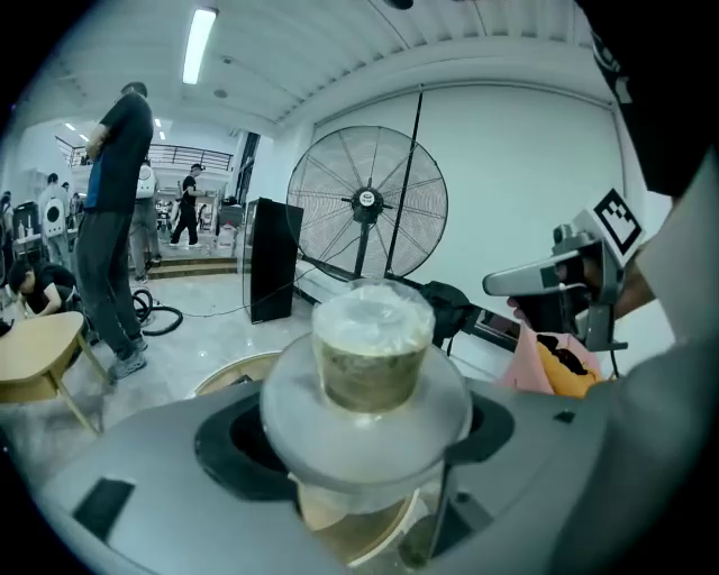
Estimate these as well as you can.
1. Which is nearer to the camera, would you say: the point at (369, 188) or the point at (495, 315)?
The point at (369, 188)
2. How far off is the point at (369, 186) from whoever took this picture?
78.8 cm
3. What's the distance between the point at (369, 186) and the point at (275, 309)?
140.8 cm
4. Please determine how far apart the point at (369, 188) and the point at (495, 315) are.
135.9 cm
